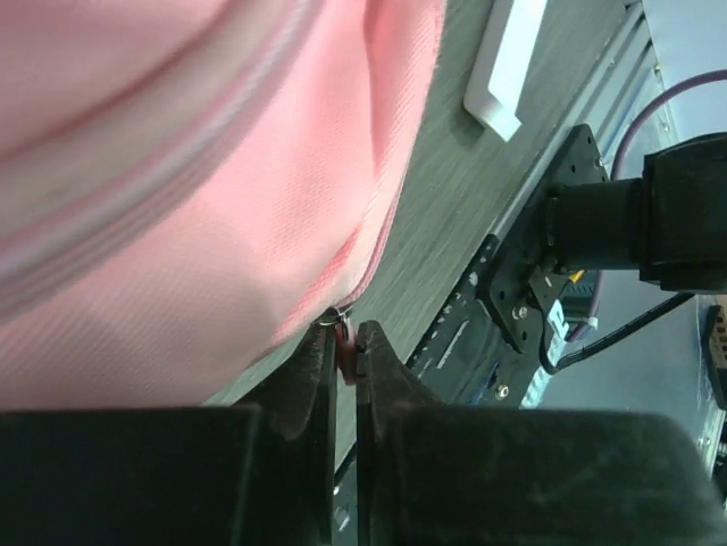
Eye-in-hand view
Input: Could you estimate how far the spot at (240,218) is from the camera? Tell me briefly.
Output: Roughly 165 millimetres from the viewpoint.
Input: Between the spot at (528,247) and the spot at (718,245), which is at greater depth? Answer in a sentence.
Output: It's the spot at (528,247).
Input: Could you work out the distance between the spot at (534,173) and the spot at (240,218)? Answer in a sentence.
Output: I'd say 271 millimetres.
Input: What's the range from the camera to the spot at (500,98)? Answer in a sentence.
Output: Its depth is about 303 millimetres.
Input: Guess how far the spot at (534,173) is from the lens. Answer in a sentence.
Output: The spot at (534,173) sits about 370 millimetres away.
